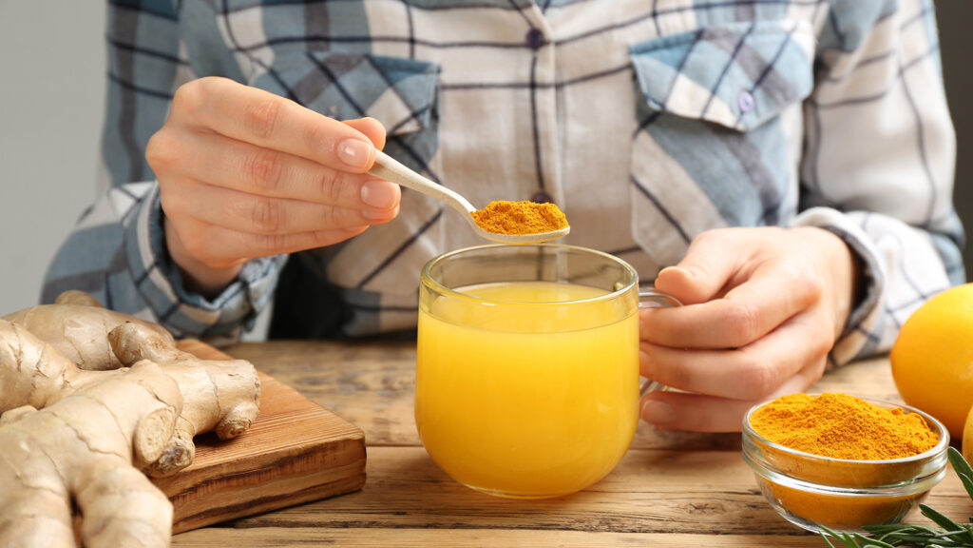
Operator: At what distance from the camera does the glass mug appear? Report lengths in centimetres.
Robot: I'd say 49.6 cm.
Operator: What's the end-to-end length of the orange powder pile at [842, 427]? Report lengths in centimetres.
Robot: Estimated 6.9 cm.
Operator: need width of the shirt cuff at [185, 303]
Report lengths in centimetres.
Robot: I'd estimate 5.9 cm.
